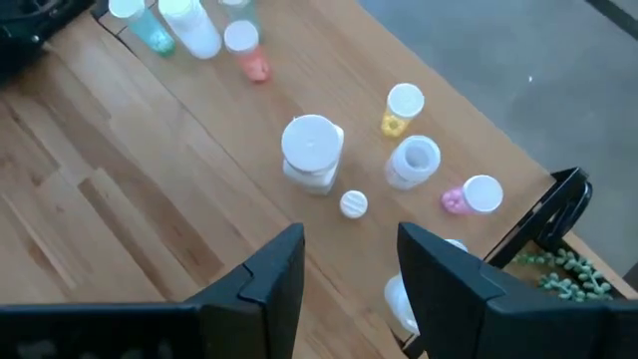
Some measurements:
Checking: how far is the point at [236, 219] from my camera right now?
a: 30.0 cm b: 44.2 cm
b
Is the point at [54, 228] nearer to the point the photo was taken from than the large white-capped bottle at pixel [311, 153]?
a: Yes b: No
b
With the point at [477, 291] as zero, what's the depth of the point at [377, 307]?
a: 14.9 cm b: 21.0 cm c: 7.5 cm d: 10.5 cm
b
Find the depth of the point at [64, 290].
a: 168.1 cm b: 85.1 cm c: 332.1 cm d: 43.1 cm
d
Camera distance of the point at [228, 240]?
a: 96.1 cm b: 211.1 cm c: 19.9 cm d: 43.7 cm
d
